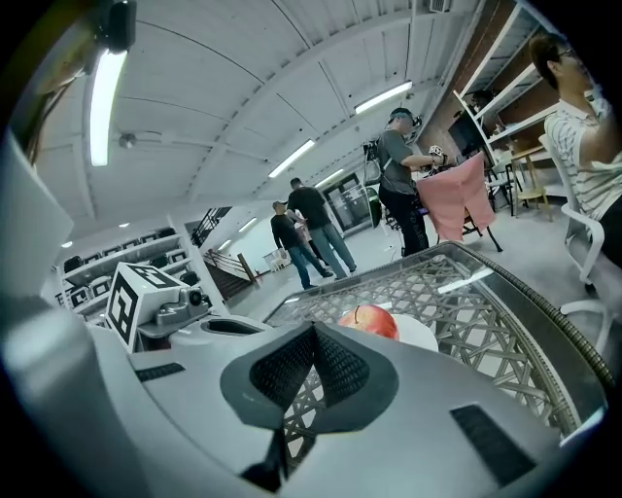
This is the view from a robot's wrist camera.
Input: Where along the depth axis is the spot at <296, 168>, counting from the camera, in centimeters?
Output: Roughly 405.3 centimeters.
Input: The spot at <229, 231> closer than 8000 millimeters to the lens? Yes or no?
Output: Yes
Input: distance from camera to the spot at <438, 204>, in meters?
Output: Depth: 0.973 meters.
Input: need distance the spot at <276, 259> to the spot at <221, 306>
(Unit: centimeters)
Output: About 313.1 centimeters apart.
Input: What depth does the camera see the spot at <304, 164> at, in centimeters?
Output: It's about 404.6 centimeters away.
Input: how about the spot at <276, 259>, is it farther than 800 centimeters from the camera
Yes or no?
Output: No
